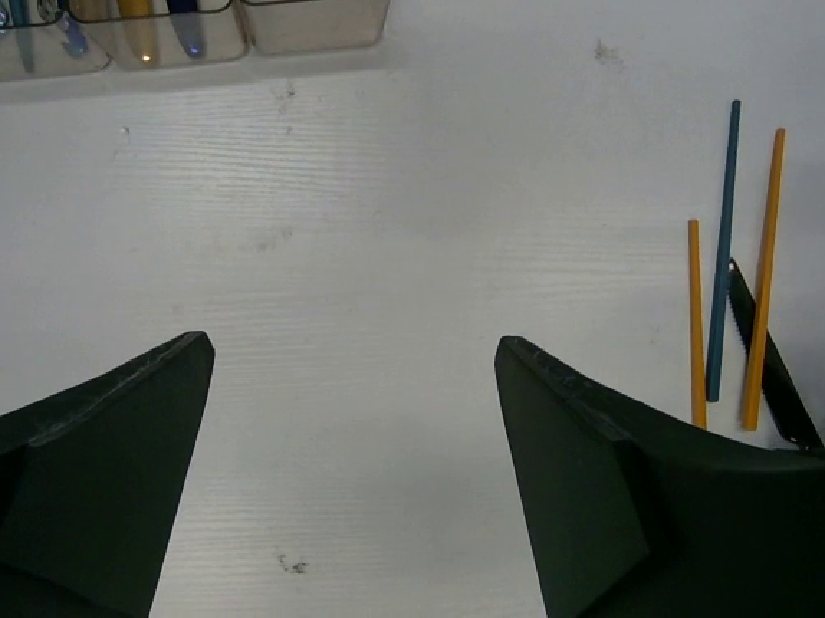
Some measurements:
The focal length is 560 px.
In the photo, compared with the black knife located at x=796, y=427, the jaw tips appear higher.
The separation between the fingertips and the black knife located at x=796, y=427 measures 34 cm.
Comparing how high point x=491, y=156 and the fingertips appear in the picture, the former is higher.
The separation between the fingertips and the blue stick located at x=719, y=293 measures 29 cm.
